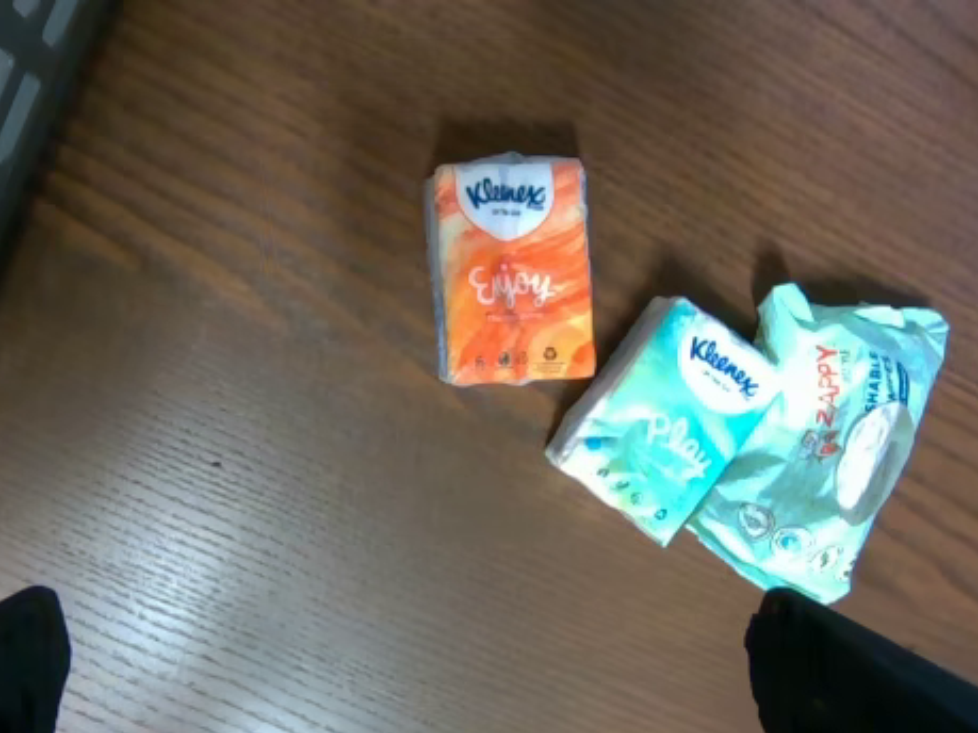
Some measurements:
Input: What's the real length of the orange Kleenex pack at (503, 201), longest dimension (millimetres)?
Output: Best guess, 75 mm.
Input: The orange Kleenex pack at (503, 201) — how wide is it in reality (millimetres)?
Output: I'd say 54 mm.
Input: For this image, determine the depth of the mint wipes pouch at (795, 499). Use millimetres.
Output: Approximately 247 mm.
